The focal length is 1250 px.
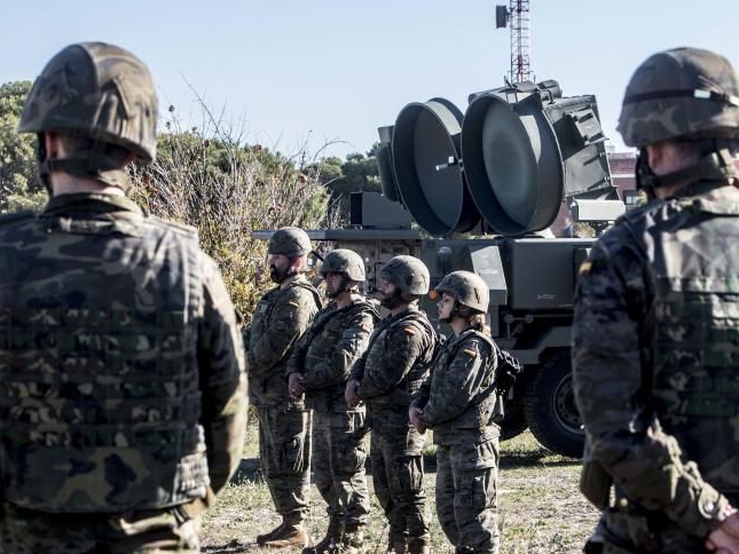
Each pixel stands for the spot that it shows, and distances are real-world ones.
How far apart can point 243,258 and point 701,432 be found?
35.5 ft

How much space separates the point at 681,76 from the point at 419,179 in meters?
9.39

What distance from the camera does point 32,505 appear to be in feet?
9.56

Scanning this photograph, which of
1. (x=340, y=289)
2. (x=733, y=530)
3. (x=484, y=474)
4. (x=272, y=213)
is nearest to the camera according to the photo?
(x=733, y=530)

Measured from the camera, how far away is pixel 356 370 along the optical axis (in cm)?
697

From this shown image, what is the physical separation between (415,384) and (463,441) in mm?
728

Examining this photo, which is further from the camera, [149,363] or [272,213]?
[272,213]

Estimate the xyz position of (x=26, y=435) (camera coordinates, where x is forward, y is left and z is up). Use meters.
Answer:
(2.95, 0.80, -0.37)

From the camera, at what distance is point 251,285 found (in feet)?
42.9

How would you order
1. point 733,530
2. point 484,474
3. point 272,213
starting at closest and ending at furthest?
point 733,530 → point 484,474 → point 272,213

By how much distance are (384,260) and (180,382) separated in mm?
8723

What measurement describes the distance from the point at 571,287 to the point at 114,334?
8238mm

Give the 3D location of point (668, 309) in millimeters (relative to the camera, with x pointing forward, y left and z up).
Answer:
(2733, -658, -72)

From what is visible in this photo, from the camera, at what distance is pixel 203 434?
10.3 feet

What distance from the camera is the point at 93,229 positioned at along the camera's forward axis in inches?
119

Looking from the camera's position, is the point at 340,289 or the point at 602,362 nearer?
the point at 602,362

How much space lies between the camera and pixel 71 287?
9.68 feet

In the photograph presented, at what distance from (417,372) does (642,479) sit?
13.8 feet

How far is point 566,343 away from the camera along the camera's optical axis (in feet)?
35.2

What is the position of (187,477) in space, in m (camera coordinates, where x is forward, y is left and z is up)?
(3.02, 0.44, -0.48)

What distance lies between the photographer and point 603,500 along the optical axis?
109 inches

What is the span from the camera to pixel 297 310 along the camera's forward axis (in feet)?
25.0
